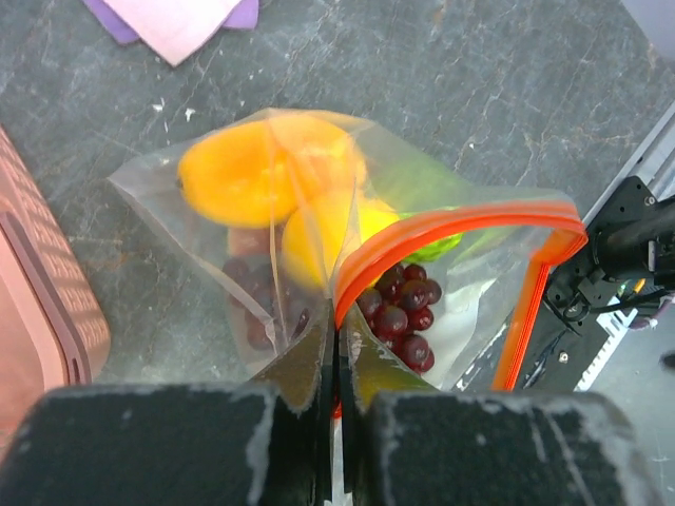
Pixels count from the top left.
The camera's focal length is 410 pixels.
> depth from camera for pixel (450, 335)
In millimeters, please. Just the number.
402
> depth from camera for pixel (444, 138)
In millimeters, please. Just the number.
420
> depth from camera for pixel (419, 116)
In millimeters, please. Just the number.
413
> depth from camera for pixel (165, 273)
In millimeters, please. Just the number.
334
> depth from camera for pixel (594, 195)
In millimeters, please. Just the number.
472
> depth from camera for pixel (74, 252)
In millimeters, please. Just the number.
316
